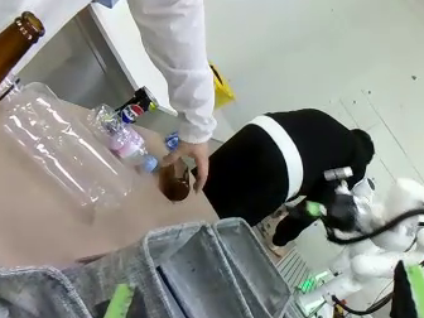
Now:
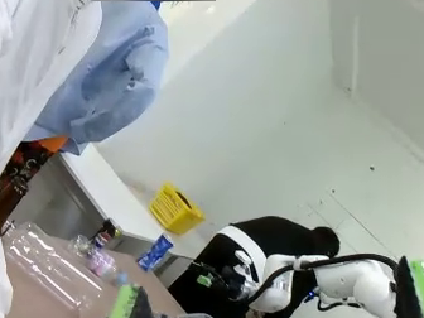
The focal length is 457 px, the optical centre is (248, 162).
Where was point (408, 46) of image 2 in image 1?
out of view
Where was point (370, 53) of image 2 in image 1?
out of view
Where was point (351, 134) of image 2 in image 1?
[399, 38]
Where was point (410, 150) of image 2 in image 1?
out of view
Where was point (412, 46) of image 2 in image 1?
out of view
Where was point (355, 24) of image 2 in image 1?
out of view
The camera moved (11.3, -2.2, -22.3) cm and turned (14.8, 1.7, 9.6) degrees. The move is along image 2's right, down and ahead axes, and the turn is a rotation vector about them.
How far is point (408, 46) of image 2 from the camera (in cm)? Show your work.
Match in image 1: out of view, so can't triangulate
Estimated depth: about 254.3 cm
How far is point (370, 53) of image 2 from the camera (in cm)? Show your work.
Match in image 1: out of view, so can't triangulate
Estimated depth: about 297.9 cm
